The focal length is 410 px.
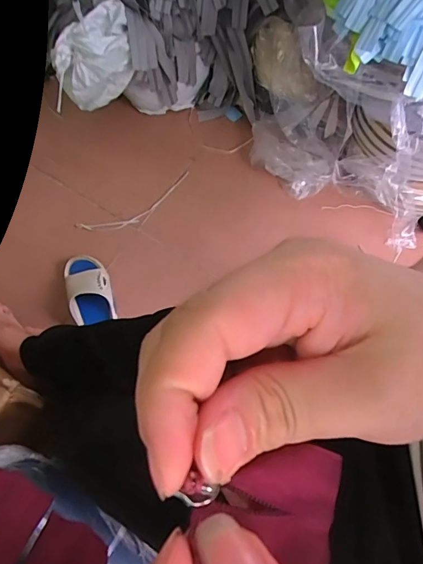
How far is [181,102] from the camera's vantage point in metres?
1.08

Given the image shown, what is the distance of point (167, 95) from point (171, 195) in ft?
0.85

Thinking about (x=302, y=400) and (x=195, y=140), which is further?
(x=195, y=140)

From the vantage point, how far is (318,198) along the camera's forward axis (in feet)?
3.38

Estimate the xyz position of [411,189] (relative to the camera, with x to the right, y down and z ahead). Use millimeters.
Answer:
(454, -212, 928)

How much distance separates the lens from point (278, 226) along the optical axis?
102.5 cm

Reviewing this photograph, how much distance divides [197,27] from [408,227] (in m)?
0.69

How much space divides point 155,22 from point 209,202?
0.42 m

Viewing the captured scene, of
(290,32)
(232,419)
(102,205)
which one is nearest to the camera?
(232,419)

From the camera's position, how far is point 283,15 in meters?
0.91

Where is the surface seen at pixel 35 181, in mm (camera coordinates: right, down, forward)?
(-464, -264, 1063)

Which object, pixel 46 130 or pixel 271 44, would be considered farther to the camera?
pixel 46 130

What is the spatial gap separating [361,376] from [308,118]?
941 mm

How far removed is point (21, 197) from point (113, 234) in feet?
0.90

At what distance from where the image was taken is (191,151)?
1081 millimetres

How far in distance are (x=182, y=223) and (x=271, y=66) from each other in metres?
0.44

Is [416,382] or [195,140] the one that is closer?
[416,382]

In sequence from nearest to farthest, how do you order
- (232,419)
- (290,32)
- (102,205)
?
1. (232,419)
2. (290,32)
3. (102,205)

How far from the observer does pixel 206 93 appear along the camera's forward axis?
1083 mm

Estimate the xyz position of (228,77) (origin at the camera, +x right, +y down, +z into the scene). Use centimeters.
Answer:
(4.4, -51.9, 102.8)

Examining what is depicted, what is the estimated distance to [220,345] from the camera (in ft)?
0.37

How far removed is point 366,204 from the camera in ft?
3.32

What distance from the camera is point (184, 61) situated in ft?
3.23
